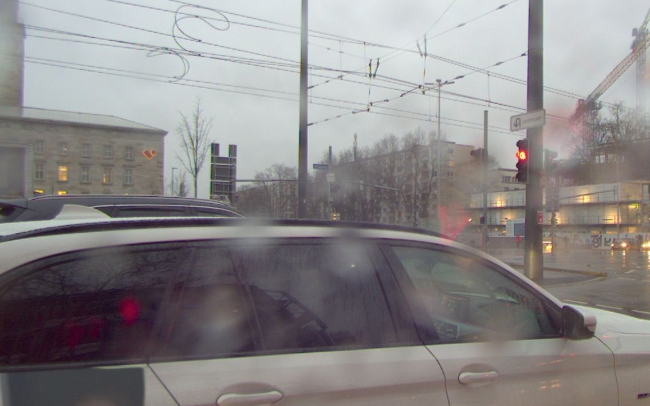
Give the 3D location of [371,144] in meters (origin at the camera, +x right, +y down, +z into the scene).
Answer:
(1.98, -2.33, 23.46)

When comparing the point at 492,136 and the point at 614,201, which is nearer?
the point at 492,136

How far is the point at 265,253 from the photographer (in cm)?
221

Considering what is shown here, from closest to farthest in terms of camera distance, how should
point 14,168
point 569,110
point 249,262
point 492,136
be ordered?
point 249,262 → point 569,110 → point 492,136 → point 14,168

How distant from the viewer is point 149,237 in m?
1.98

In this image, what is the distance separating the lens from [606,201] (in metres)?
73.7

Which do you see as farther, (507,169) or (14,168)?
(14,168)

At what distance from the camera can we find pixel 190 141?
2221 cm

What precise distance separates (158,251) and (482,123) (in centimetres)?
1441

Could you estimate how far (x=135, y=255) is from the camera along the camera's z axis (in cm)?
198

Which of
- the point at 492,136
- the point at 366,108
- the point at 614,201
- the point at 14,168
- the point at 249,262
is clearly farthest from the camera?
the point at 614,201

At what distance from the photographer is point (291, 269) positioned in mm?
2279

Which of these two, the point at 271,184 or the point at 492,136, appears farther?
the point at 492,136

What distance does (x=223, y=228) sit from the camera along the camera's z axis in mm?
2136

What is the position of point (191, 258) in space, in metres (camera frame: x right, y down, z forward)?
(-0.48, 0.20, 2.09)

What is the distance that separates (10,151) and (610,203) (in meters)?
68.9

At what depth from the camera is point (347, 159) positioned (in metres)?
23.7

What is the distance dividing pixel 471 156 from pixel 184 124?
11.9 metres

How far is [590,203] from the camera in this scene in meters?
76.1

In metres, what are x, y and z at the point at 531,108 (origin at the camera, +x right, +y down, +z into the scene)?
(5.33, -2.34, 14.32)

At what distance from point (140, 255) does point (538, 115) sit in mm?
13799

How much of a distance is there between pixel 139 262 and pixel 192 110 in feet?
69.9

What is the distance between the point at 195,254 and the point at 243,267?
0.20 metres
